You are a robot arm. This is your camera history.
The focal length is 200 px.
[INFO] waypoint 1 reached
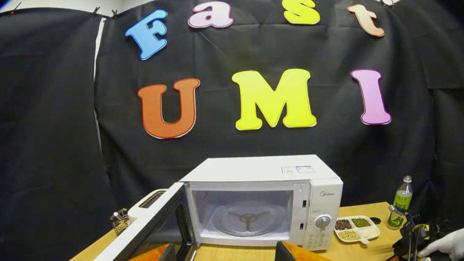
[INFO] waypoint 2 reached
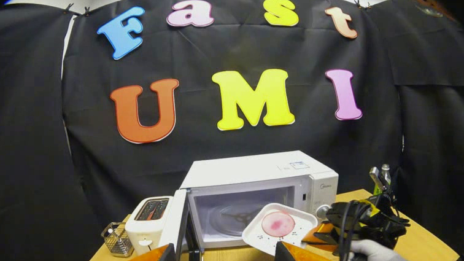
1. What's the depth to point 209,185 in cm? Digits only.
41.8
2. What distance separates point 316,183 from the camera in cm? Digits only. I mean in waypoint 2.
41.8
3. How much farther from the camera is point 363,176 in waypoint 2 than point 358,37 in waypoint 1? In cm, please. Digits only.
14.0
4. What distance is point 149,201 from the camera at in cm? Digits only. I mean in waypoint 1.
49.7
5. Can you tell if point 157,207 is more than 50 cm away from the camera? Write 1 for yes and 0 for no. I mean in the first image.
0
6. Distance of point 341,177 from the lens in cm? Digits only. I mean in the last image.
84.5
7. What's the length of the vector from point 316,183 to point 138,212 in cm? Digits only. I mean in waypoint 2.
47.0
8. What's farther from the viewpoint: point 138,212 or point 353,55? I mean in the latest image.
point 353,55
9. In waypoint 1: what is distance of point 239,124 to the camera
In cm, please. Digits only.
80.8
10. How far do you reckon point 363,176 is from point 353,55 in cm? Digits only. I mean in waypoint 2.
73.0
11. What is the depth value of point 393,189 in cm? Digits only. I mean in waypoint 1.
68.1
